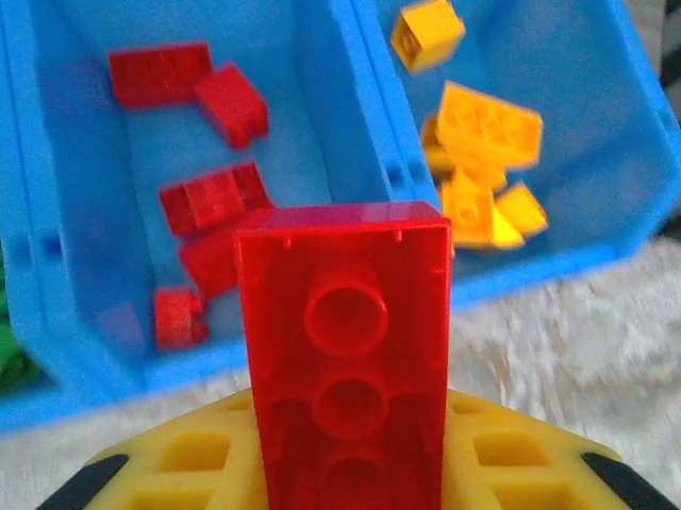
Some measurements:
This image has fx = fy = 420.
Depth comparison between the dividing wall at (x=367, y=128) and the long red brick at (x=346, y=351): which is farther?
the dividing wall
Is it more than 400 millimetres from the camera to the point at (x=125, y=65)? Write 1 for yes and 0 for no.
0
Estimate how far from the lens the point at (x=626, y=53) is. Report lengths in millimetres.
219 millimetres
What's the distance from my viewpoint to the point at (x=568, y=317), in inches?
12.0 inches
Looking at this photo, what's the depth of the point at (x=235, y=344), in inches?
8.5 inches
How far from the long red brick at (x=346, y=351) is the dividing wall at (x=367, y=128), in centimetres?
14.8 centimetres
